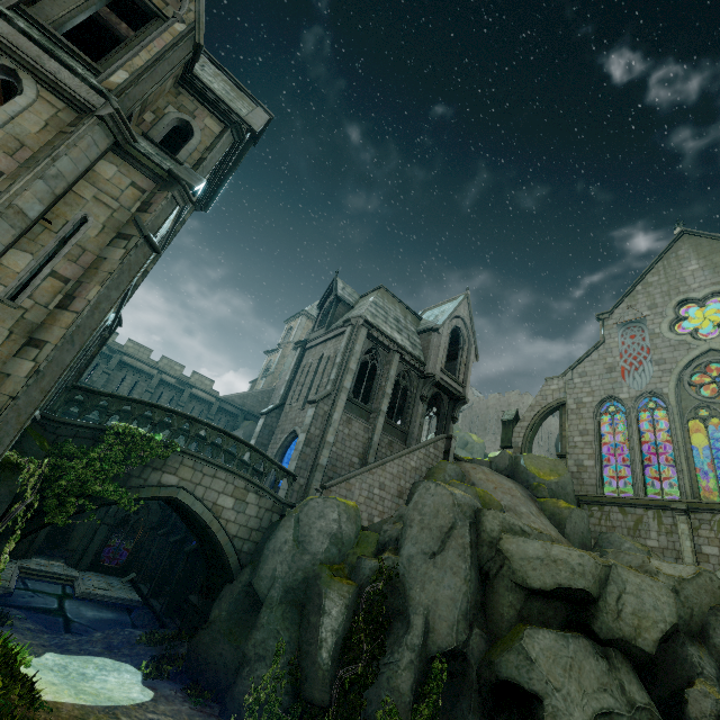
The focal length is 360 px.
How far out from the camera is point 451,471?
2086 cm

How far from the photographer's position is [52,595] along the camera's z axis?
18.0 metres

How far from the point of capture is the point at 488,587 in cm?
1102

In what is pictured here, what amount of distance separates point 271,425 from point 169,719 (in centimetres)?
1665

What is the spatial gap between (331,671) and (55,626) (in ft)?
41.4

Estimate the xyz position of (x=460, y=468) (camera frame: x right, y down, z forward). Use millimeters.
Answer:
(5974, 6441, 21359)

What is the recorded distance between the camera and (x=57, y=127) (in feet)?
31.1

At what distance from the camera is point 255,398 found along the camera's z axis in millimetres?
38031

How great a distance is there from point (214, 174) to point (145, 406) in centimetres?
1163

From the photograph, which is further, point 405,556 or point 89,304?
point 405,556

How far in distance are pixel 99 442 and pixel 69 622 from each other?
10.2m

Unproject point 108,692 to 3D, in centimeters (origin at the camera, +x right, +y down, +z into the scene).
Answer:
(-708, 936, 1013)

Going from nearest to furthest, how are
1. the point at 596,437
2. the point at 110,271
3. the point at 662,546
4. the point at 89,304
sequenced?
1. the point at 89,304
2. the point at 110,271
3. the point at 662,546
4. the point at 596,437

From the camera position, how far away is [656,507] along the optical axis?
20.0m

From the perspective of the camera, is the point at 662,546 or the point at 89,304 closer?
the point at 89,304

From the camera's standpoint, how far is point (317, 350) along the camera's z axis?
1069 inches

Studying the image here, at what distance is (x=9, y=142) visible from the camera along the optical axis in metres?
8.74

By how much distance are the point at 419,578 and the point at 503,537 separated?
3.02 m

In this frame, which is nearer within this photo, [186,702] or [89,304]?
[89,304]

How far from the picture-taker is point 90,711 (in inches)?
341

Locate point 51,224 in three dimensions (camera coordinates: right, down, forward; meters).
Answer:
(-7.95, -3.49, 9.27)

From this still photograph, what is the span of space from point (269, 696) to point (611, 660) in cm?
930

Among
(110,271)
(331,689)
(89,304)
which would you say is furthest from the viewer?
(331,689)
